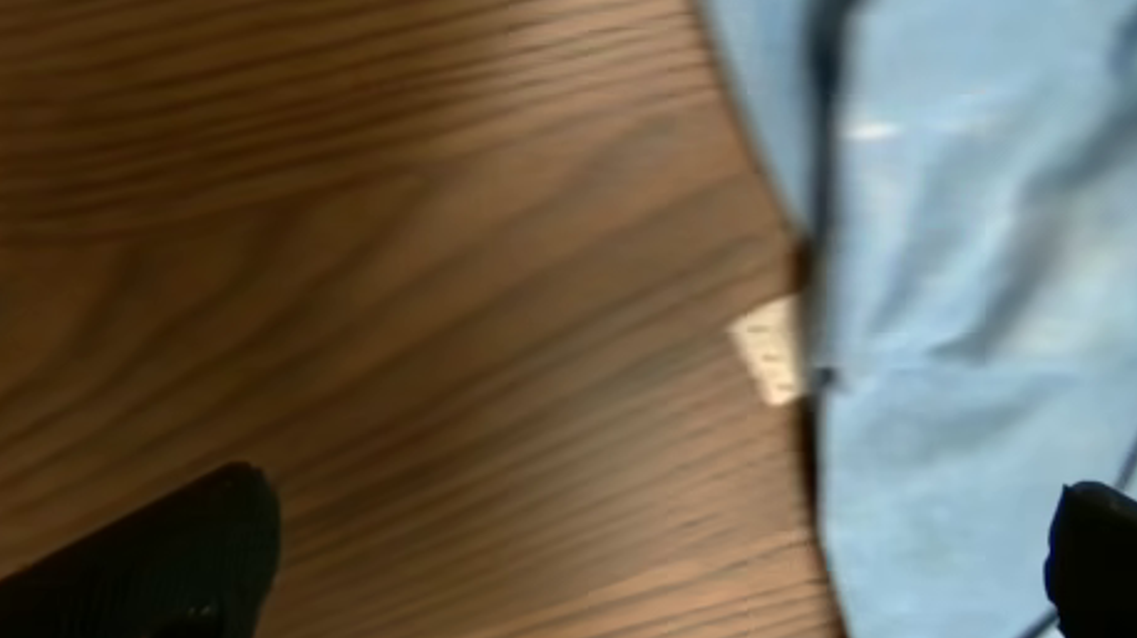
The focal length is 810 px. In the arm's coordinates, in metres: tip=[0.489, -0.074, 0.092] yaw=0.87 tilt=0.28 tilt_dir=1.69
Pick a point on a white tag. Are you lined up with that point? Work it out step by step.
White tag: pixel (763, 333)
Going straight down, the gripper lands at: (585, 268)
Error right in the picture ~ 0.044 m
Error up in the picture ~ -0.019 m
Picture right, in the arm's axes = (cos(yaw), sin(yaw)) = (cos(0.87), sin(0.87)) = (0.645, 0.764)
Picture up, in the arm's axes = (-sin(yaw), cos(yaw)) = (-0.764, 0.645)
Move = error right * picture right + error up * picture up = 0.044 * (0.645, 0.764) + (-0.019) * (-0.764, 0.645) = (0.043, 0.021) m
New position = tip + move = (0.489, -0.074) + (0.043, 0.021) = (0.532, -0.053) m
Distance to move = sqrt(0.043**2 + 0.021**2) = 0.048 m
Lined up (within 0.02 m)? 0.048 >= 0.02, so no
